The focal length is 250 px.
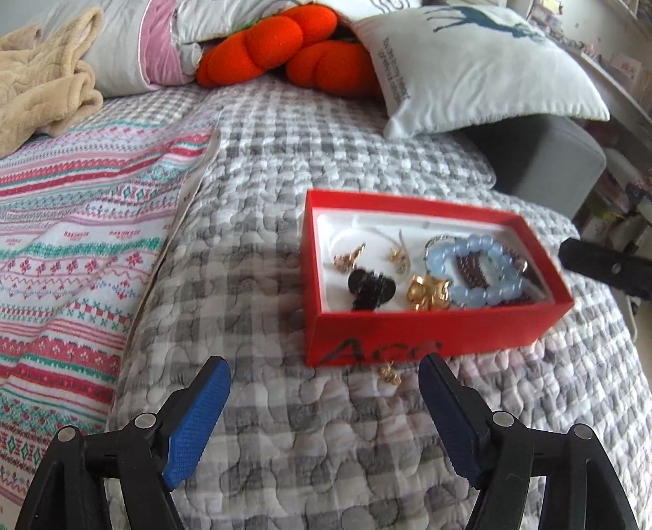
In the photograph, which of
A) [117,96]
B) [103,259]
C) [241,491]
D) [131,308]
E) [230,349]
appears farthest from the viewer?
[117,96]

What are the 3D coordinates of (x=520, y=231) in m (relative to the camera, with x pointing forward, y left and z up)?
(0.211, -0.161, 0.036)

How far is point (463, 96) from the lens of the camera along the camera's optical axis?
34.5cm

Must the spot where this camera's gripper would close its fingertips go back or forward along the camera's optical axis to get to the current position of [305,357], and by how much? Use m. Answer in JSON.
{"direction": "forward", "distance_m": 0.042}

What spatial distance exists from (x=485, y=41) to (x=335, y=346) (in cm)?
50.1

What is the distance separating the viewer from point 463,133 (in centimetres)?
50.9

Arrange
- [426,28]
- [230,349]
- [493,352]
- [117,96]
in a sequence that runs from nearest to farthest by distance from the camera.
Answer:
[230,349] < [493,352] < [426,28] < [117,96]

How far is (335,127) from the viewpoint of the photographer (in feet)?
1.393

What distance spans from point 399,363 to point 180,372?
13.4cm

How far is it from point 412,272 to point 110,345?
0.246 meters

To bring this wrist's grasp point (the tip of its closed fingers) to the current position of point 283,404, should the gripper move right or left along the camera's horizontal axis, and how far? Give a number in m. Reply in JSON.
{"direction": "left", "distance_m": 0.024}

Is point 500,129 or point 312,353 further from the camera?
point 500,129

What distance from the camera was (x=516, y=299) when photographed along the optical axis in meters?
0.167

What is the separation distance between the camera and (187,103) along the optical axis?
21.96 inches

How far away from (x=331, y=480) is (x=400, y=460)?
39 mm

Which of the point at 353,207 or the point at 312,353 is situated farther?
the point at 353,207

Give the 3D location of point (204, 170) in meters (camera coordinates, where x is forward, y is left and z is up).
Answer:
(0.303, 0.138, 0.117)

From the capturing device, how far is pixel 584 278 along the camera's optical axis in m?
0.263

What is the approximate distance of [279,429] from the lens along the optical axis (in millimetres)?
141

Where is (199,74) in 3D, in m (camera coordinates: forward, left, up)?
(0.569, 0.314, 0.493)

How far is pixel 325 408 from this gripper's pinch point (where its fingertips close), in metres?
0.045

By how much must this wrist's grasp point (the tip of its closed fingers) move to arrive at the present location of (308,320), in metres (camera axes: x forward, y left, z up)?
(0.031, 0.010, 0.010)

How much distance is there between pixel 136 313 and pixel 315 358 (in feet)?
0.552

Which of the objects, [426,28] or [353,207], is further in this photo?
[426,28]

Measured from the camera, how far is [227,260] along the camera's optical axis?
21.3 centimetres

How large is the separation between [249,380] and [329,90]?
57.4cm

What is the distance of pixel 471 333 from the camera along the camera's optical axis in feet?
0.519
